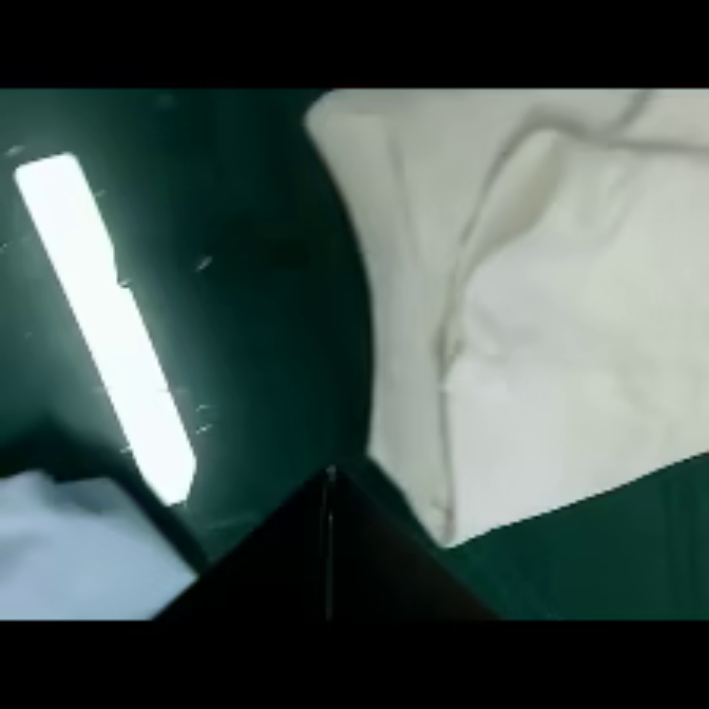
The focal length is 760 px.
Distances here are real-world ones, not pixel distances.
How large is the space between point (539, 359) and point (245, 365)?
0.129 meters

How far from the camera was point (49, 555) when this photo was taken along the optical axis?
29.3 centimetres

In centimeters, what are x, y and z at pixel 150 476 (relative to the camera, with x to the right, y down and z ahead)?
(-7.9, 4.8, 33.3)

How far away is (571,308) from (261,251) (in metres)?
0.136

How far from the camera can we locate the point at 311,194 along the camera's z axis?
30.5cm

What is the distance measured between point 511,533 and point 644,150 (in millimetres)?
185

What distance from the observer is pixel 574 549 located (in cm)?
38.0

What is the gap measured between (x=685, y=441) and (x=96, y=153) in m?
0.291

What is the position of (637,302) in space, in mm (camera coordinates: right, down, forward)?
(135, -28, 335)

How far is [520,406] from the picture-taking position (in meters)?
0.341

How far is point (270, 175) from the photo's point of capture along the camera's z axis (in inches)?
11.81

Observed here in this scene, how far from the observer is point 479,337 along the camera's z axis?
12.79 inches

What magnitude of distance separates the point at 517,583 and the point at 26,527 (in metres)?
0.234

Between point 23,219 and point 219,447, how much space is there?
0.402ft

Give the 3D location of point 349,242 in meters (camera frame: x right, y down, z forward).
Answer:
(0.008, -0.052, 0.314)

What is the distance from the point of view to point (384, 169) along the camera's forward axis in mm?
302

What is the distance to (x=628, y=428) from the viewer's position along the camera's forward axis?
35.4 cm

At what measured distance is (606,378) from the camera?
1.128 ft
